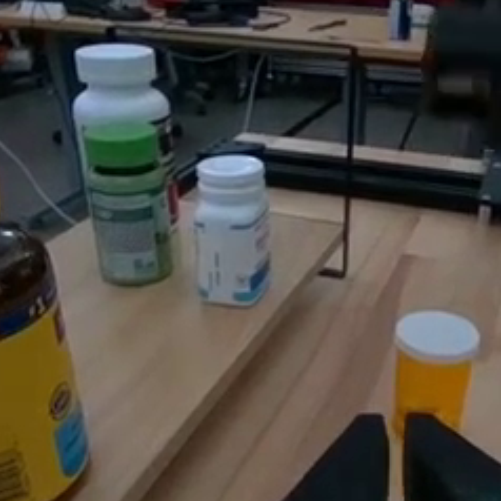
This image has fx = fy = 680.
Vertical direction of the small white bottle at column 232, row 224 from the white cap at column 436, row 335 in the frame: up
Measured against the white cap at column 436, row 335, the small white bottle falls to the left in the image.
